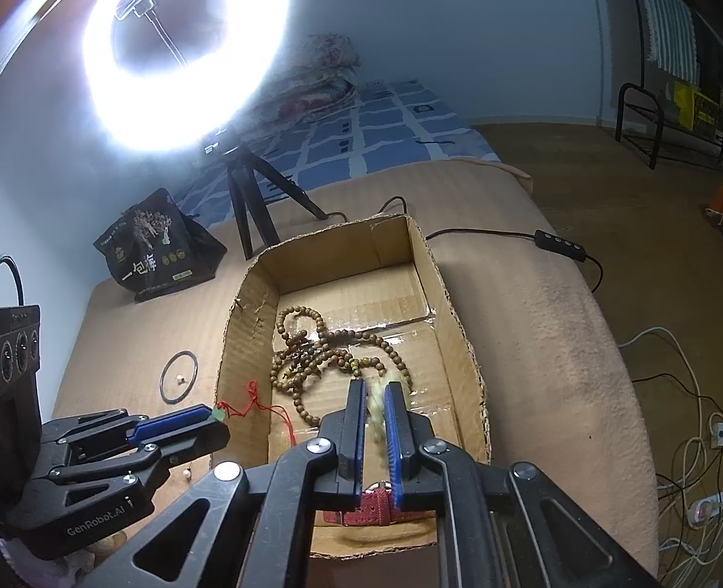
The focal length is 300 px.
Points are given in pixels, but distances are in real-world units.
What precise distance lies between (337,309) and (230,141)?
221 millimetres

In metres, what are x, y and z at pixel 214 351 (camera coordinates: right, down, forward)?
(-0.175, 0.065, 0.314)

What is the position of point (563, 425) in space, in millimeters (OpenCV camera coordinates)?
(152, 96, 167)

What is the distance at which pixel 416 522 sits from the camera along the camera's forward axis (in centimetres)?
12.5

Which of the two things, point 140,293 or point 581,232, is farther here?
point 581,232

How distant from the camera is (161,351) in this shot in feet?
1.131

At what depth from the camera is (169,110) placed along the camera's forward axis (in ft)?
0.729

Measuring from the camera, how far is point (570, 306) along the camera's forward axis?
0.751 ft

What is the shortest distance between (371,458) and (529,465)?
149 millimetres

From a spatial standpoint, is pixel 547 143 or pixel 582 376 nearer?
pixel 582 376

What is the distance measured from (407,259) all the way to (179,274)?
355 mm

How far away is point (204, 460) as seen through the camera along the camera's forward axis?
224mm

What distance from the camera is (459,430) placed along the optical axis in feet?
0.608

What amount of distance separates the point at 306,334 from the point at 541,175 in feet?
3.652

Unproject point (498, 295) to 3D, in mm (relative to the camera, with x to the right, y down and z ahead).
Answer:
(129, 1, 258)

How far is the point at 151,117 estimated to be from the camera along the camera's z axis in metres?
0.223

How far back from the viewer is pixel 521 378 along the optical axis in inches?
7.96

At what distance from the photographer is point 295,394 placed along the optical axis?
23.9 cm

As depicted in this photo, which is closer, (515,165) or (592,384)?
(592,384)

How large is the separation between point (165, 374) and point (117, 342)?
21.3 centimetres

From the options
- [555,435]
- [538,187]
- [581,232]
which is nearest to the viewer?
[555,435]

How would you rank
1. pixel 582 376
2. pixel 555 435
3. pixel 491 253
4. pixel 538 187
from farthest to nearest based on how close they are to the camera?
1. pixel 538 187
2. pixel 491 253
3. pixel 582 376
4. pixel 555 435

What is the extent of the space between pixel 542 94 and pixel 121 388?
6.644 feet
